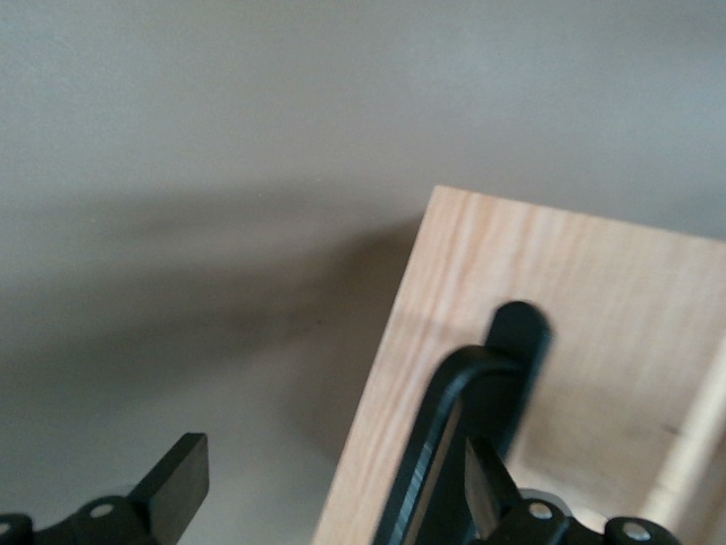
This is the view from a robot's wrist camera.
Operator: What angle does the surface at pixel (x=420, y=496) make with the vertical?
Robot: approx. 26°
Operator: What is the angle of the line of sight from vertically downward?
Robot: approx. 33°
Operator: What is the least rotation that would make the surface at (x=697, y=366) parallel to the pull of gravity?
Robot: approx. 15°
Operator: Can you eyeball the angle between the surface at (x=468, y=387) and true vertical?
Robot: approx. 58°
